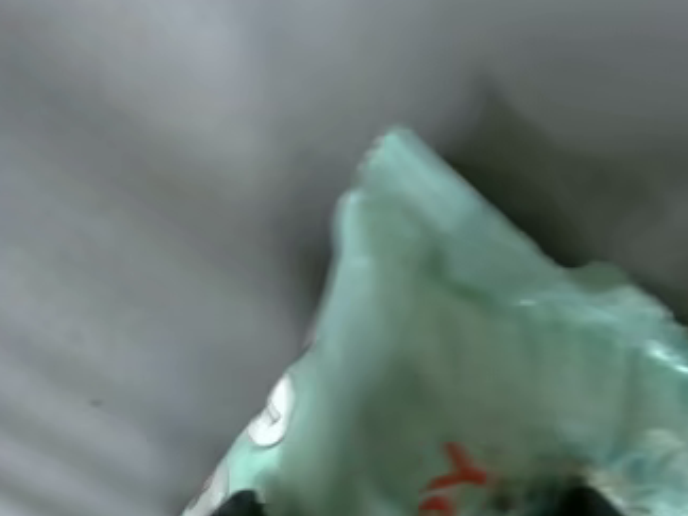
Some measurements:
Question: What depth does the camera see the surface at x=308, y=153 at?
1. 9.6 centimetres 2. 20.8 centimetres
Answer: 1

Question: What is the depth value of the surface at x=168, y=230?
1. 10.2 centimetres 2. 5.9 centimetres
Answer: 1

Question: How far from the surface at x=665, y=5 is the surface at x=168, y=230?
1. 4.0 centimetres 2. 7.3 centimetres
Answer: 2

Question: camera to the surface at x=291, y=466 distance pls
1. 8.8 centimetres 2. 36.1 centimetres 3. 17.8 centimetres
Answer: 1

